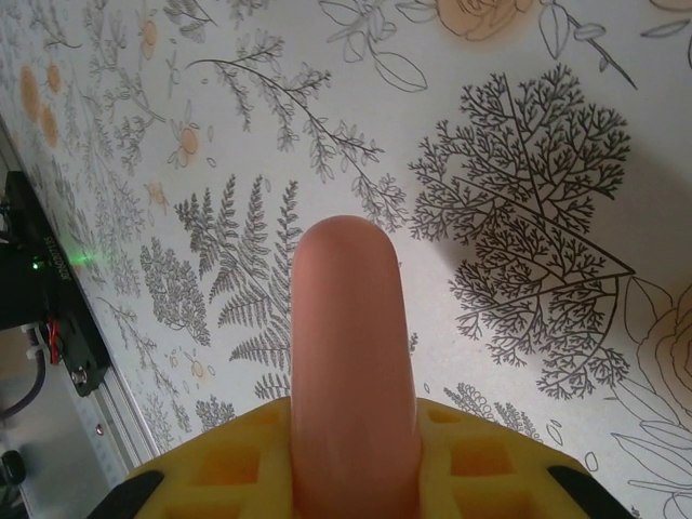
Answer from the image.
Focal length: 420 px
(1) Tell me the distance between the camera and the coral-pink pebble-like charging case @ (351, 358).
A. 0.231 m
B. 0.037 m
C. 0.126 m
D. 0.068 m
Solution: D
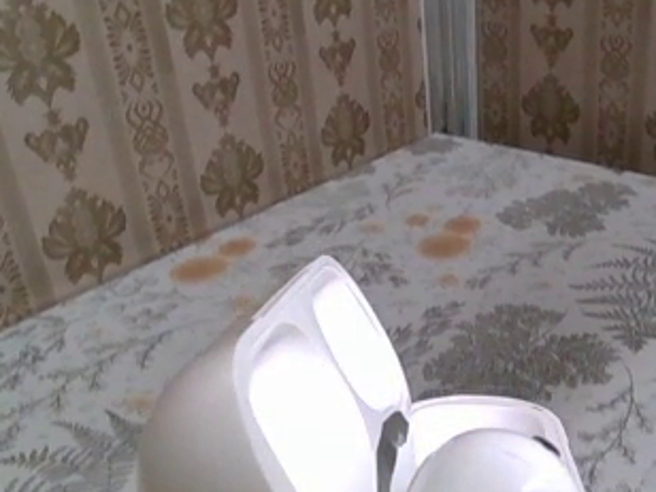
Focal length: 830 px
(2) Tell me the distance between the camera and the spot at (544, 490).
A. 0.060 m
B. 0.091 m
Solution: A
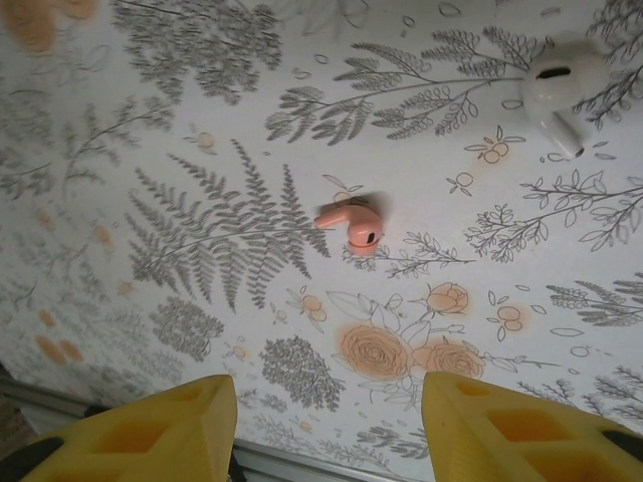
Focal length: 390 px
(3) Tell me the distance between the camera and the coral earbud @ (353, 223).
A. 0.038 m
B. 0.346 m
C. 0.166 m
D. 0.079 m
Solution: C
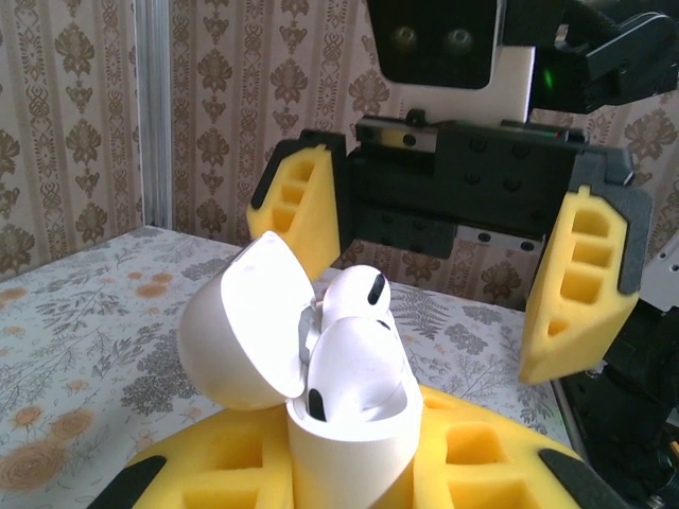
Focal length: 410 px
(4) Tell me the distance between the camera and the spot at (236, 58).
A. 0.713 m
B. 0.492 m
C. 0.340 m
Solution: A
